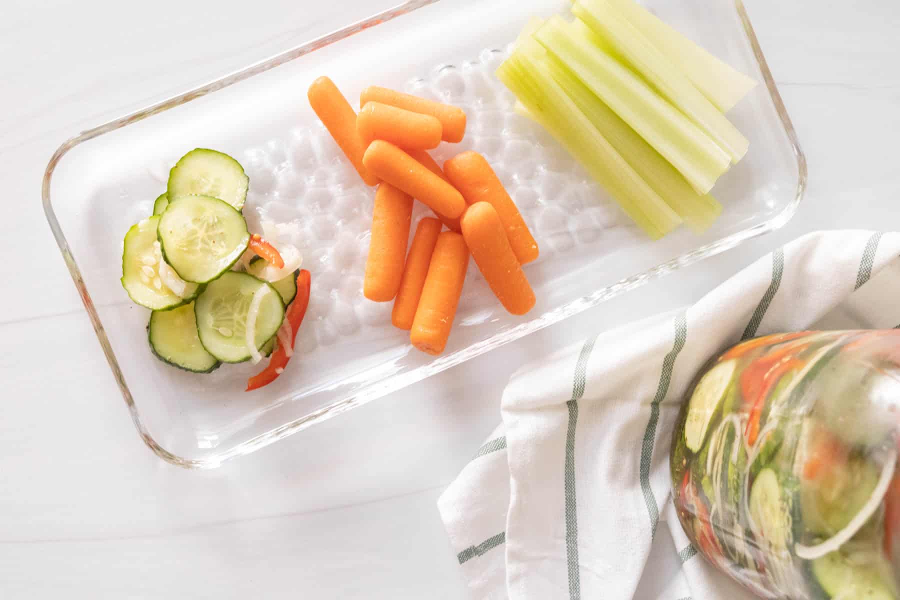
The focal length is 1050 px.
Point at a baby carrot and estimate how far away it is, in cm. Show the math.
Position in the image: (440, 293)
Edges: (425, 352), (455, 232)
Span in pixels = √((455 - 425)² + (352 - 232)²) = 124 px
Physical span ≈ 5.4 cm
Distance from the camera = focal length × physical span / span in pixels = 1050 × 5.4 / 124 = 45.7 cm
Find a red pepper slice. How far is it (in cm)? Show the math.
Position in the image: (295, 325)
Edges: (257, 389), (310, 275)
Span in pixels = √((310 - 257)² + (389 - 275)²) = 126 px
Physical span ≈ 5.6 cm
Distance from the camera = focal length × physical span / span in pixels = 1050 × 5.6 / 126 = 46.7 cm
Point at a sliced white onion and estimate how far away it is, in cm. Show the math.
Position in the image: (253, 323)
Edges: (253, 362), (259, 286)
Span in pixels = √((259 - 253)² + (362 - 286)²) = 76 px
Physical span ≈ 3.3 cm
Distance from the camera = focal length × physical span / span in pixels = 1050 × 3.3 / 76 = 45.6 cm
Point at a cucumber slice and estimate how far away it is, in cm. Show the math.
Position in the image: (202, 237)
Edges: (161, 216), (239, 256)
Span in pixels = √((239 - 161)² + (256 - 216)²) = 88 px
Physical span ≈ 3.7 cm
Distance from the camera = focal length × physical span / span in pixels = 1050 × 3.7 / 88 = 44.1 cm
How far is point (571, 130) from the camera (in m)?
0.469
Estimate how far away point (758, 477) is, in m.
0.350
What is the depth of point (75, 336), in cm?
49.3
